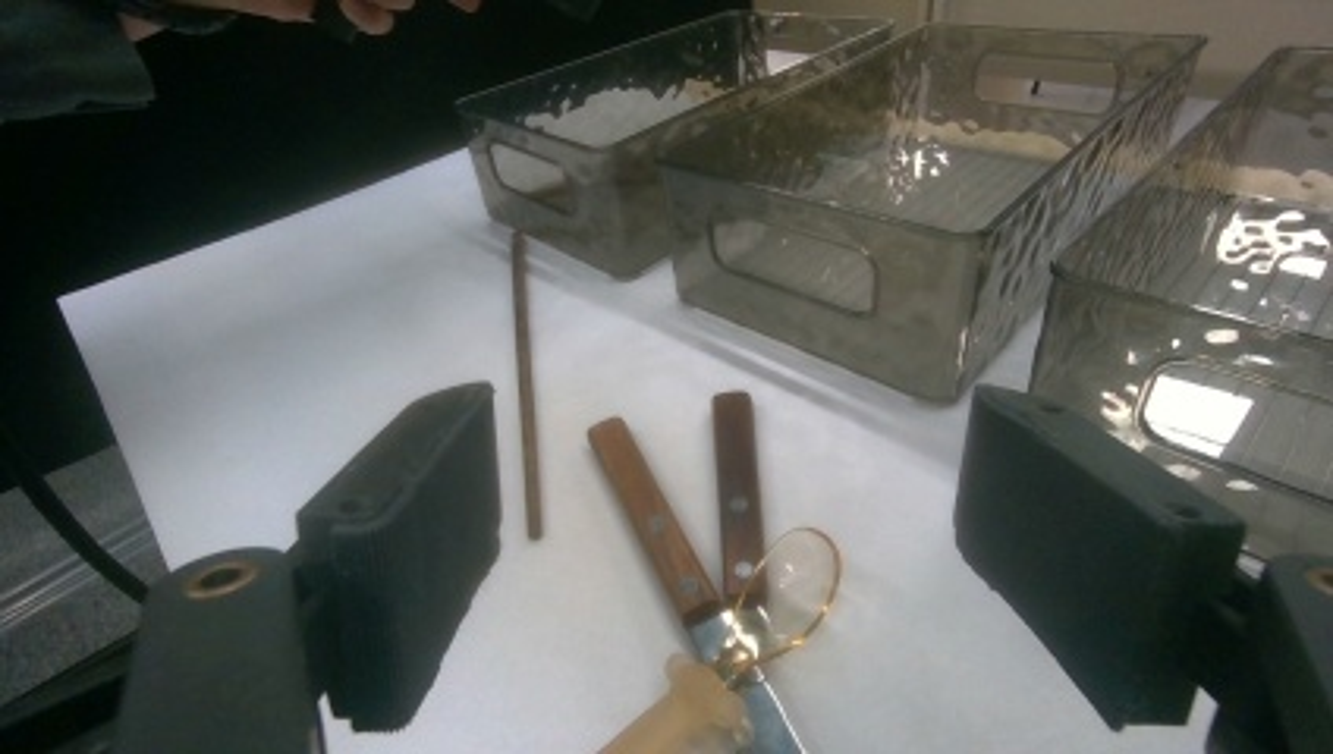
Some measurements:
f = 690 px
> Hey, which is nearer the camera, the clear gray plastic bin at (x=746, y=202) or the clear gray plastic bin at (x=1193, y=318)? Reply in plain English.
The clear gray plastic bin at (x=1193, y=318) is in front.
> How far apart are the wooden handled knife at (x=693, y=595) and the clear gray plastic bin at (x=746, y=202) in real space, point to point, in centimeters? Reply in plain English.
I get 16cm.
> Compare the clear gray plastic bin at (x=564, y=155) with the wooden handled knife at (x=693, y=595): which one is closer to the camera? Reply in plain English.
Going with the wooden handled knife.
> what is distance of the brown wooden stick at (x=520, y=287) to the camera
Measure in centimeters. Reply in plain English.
It's about 38cm away.
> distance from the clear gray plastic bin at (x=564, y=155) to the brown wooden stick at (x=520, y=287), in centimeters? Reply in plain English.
Approximately 8cm.
